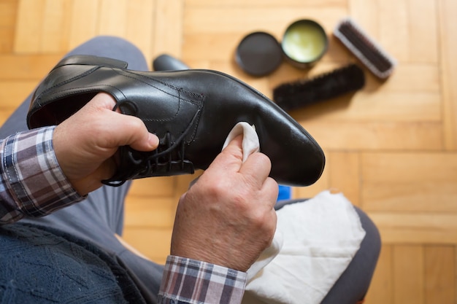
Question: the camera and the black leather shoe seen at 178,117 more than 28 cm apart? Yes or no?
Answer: yes

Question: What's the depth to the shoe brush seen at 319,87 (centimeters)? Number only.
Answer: 99.6

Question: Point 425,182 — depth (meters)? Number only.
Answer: 0.982

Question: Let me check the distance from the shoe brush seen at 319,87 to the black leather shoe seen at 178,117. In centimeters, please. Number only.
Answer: 38.9

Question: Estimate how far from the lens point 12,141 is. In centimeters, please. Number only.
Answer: 62.2

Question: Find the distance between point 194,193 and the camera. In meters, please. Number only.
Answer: 0.588

